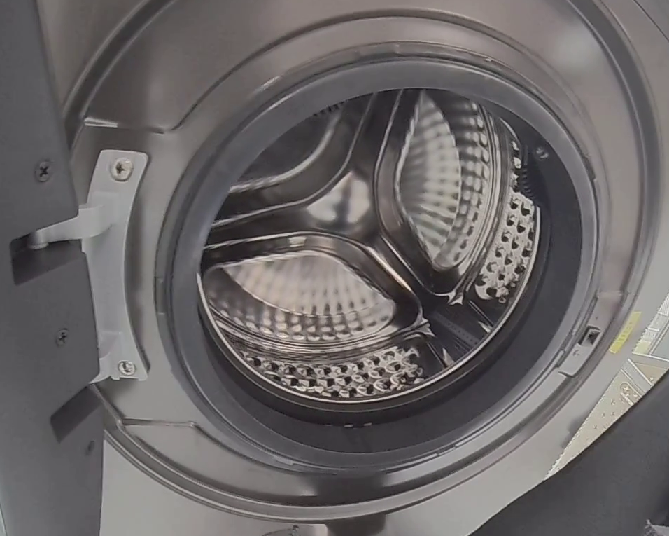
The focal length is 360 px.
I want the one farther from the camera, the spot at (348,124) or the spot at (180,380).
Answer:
the spot at (348,124)
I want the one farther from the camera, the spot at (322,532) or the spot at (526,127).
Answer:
the spot at (322,532)
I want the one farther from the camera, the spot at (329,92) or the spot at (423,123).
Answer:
the spot at (423,123)
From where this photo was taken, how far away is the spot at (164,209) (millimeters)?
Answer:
187 millimetres
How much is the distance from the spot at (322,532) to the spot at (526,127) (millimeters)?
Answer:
393 millimetres
